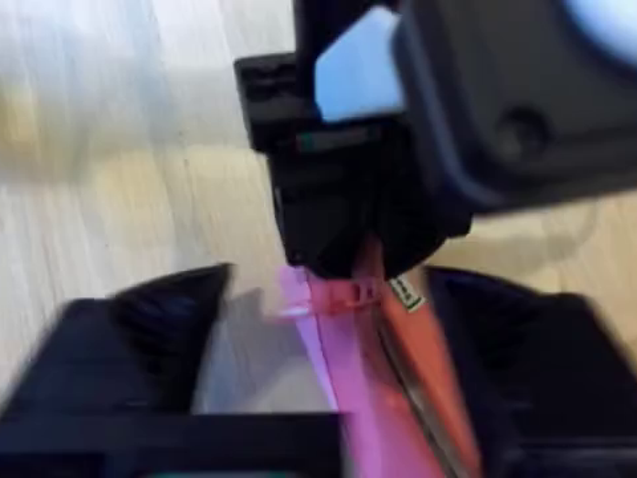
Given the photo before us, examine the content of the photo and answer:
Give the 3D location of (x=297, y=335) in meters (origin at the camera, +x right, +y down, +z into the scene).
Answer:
(-0.014, 0.064, 0.322)

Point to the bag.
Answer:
(357, 379)

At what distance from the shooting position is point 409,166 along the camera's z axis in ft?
0.575

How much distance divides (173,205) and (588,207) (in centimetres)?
28.9

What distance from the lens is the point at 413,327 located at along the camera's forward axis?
27.4 centimetres

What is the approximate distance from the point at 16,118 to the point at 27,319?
0.136m

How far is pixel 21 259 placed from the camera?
1.053 ft

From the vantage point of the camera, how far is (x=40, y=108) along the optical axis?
1.092 ft

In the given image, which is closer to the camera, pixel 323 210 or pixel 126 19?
pixel 323 210

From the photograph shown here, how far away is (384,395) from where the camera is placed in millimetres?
239

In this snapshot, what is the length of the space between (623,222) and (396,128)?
26.3cm

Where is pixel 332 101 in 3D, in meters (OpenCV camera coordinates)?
(0.004, -0.042, 0.148)

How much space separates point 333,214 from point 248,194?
0.147m

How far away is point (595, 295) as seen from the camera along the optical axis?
1.093ft

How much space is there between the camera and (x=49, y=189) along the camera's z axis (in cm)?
32.7

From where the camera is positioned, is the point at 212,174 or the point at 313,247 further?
the point at 212,174

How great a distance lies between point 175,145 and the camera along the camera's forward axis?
0.334 metres

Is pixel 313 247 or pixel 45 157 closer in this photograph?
pixel 313 247
